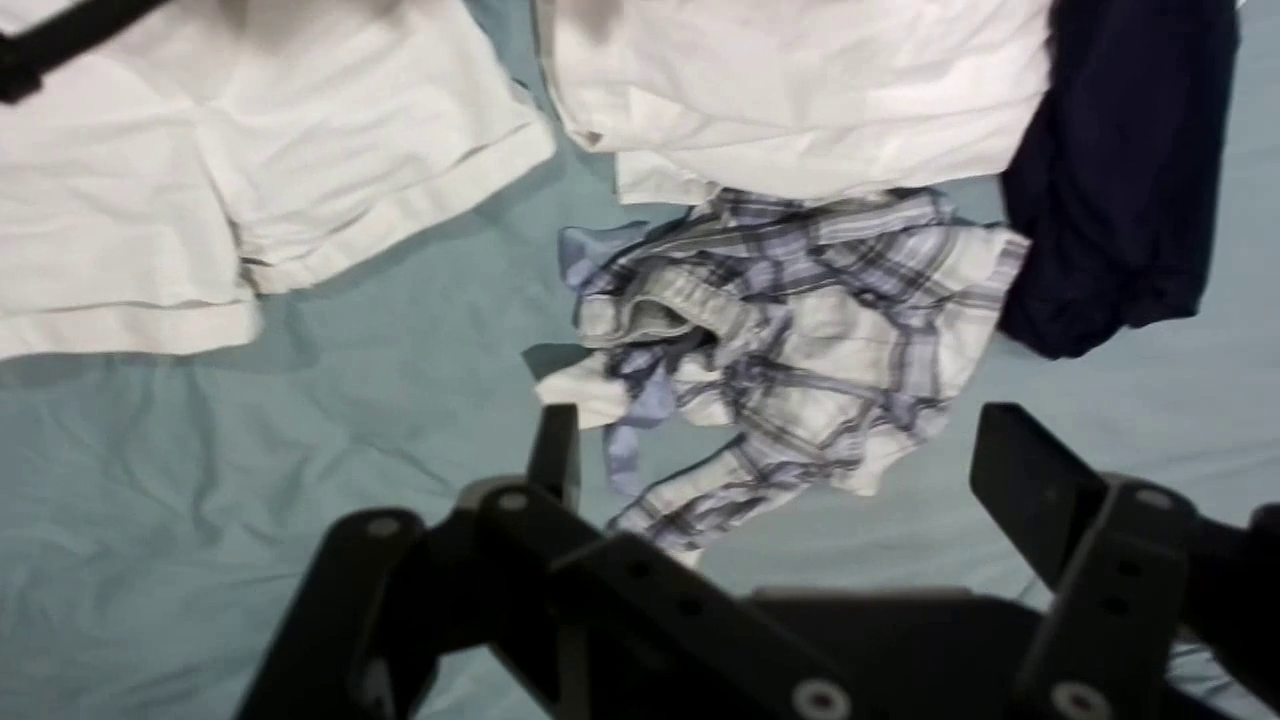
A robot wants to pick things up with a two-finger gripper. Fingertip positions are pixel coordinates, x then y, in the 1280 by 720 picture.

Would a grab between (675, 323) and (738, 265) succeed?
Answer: Yes

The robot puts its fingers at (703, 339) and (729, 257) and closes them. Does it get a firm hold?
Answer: No

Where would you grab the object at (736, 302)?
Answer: [[676, 330], [762, 274]]

